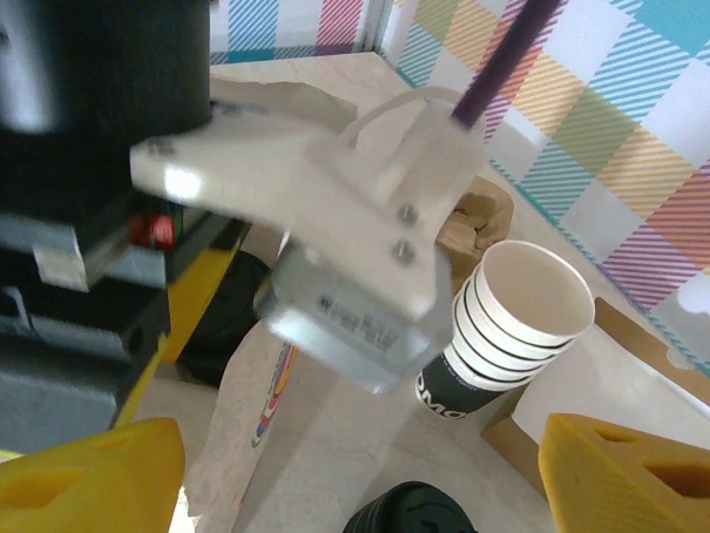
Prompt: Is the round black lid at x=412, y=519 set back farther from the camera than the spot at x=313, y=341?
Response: Yes.

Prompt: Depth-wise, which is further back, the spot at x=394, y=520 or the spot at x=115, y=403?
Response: The spot at x=394, y=520.

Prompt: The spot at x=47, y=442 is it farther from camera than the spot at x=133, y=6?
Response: Yes.

